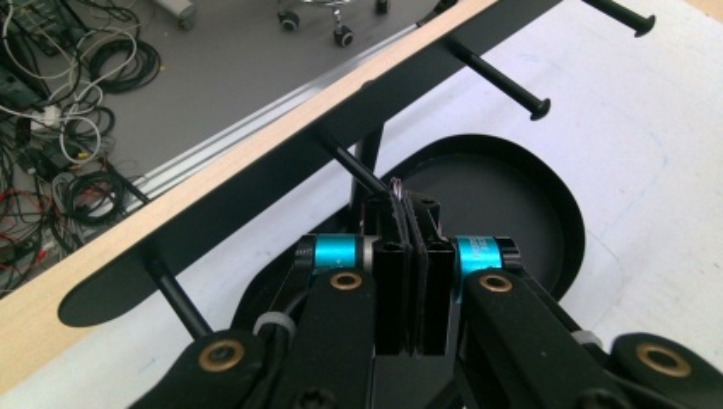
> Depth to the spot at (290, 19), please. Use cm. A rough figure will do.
It's about 125 cm away.
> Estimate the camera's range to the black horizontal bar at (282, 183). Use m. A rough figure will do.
About 0.13 m.
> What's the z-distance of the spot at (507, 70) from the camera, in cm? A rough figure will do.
I'd estimate 38 cm.
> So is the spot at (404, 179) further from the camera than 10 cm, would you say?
yes
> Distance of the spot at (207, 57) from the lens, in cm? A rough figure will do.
Approximately 120 cm.
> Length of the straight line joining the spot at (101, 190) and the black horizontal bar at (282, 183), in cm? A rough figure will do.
~104 cm
